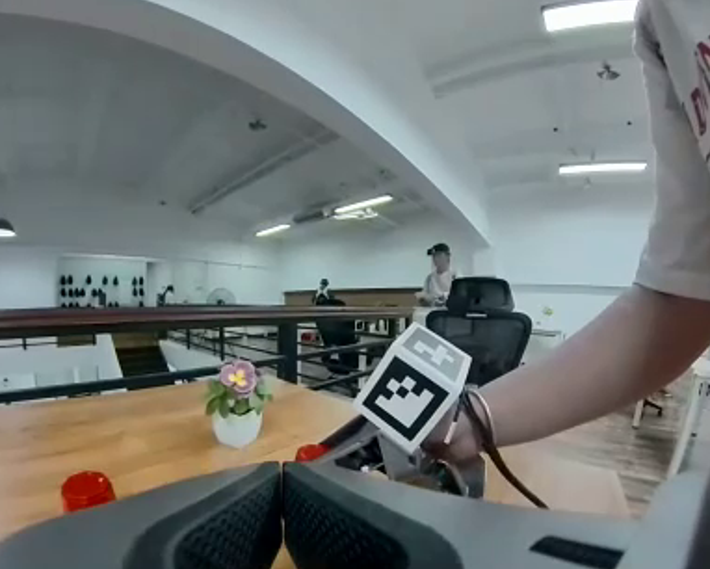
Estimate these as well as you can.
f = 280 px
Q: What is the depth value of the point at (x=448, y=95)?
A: ~2.94 meters
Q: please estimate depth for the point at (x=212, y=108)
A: ~2.73 meters
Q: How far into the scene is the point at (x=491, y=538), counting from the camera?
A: ~0.05 meters
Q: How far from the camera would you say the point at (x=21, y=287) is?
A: ~2.73 meters
